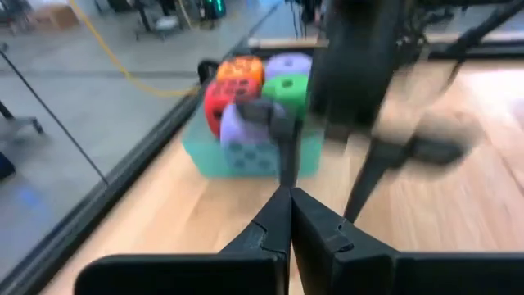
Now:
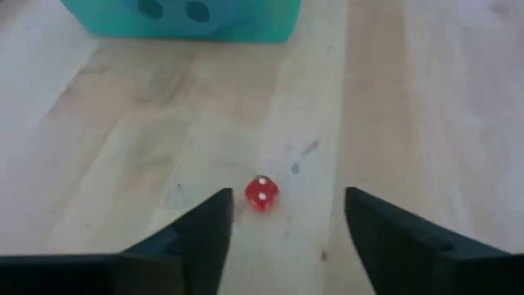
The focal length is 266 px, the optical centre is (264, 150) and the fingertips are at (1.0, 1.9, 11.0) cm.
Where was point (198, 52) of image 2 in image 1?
[261, 183]
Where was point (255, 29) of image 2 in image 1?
[296, 170]
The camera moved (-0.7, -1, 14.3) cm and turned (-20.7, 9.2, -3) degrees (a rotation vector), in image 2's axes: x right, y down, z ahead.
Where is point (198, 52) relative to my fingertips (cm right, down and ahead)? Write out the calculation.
Match in image 1: (261, 183)
Lens distortion: small
With the camera's turn undone = (261, 183) rotated by (20.7, -9.2, 3) degrees = (218, 84)
Parallax in y = 84 − 52 = 32 px
Pixels from centre = 84 − 150 = -66 px
Depth = (focal length × move down − pixels from centre × move ahead) / parallax = (266 × (-1) − (-66) × 14.3) / 32 = (-266 − (-943.8)) / 32 = 677.8 / 32 = 21.2 cm
Right of the camera = (x − centre x) × depth / focal length = (198 − 264) × 21.2 / 266 = -5.3 cm
Down from the camera = (y − centre y) × depth / focal length = (52 − 150) × 21.2 / 266 = -7.8 cm
Offset = (right, down, depth) − fingertips = (-5.3, -7.8, 21.2) − (1.0, 1.9, 11.0) = (-6.3, -9.7, 10.2) cm
Is that point where the fingertips would close? no
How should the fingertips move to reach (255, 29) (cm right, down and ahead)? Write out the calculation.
Match in image 1: (296, 170)
Lens distortion: small
With the camera's turn undone = (296, 170) rotated by (20.7, -9.2, 3) degrees = (255, 72)
Parallax in y = 72 − 29 = 43 px
Pixels from centre = 72 − 150 = -78 px
Depth = (focal length × move down − pixels from centre × move ahead) / parallax = (266 × (-1) − (-78) × 14.3) / 43 = (-266 − (-1115.4)) / 43 = 849.4 / 43 = 19.8 cm
Right of the camera = (x − centre x) × depth / focal length = (255 − 264) × 19.8 / 266 = -0.7 cm
Down from the camera = (y − centre y) × depth / focal length = (29 − 150) × 19.8 / 266 = -9.0 cm
Offset = (right, down, depth) − fingertips = (-0.7, -9.0, 19.8) − (1.0, 1.9, 11.0) = (-1.7, -10.9, 8.8) cm
Is that point where the fingertips would close? no
